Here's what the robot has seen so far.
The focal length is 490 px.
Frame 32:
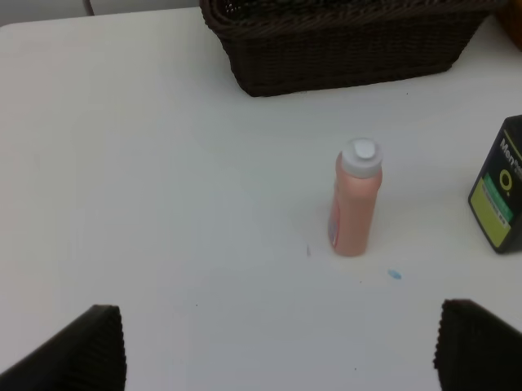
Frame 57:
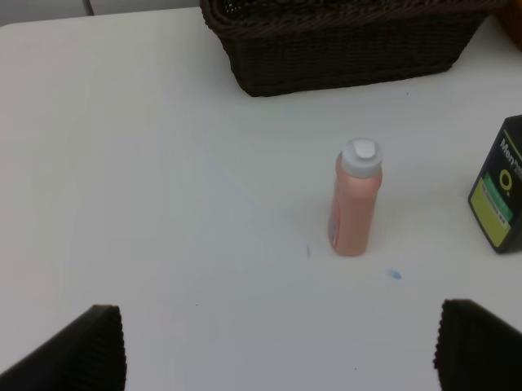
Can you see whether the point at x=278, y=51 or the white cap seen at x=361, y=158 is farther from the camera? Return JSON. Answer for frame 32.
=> {"result": "point at x=278, y=51"}
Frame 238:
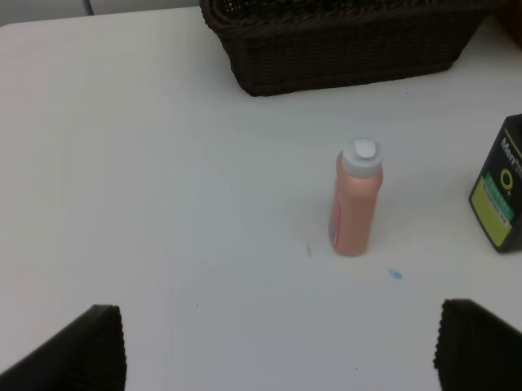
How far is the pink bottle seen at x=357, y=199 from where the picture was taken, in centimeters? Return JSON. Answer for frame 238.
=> {"result_cm": 35.8}
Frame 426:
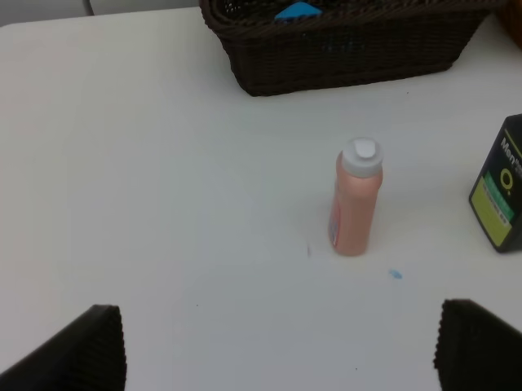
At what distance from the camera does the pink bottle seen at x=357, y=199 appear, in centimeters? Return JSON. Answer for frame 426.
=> {"result_cm": 35.8}
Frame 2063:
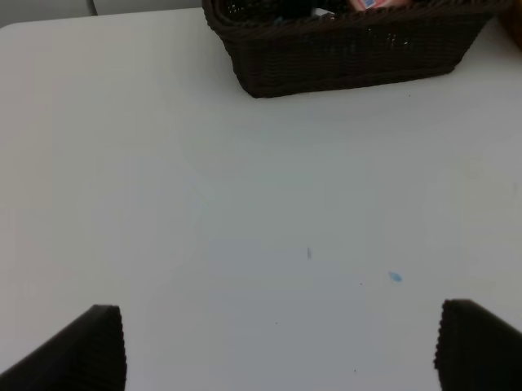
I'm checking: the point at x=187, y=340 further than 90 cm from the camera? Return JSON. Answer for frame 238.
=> {"result": false}
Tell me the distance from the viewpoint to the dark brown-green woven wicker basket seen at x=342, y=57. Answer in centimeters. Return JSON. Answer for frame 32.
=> {"result_cm": 52.9}
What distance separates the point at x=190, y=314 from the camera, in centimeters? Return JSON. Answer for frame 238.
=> {"result_cm": 39.3}
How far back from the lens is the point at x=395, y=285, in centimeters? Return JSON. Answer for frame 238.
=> {"result_cm": 40.1}
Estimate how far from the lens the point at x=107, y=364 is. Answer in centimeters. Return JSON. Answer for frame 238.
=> {"result_cm": 11.1}
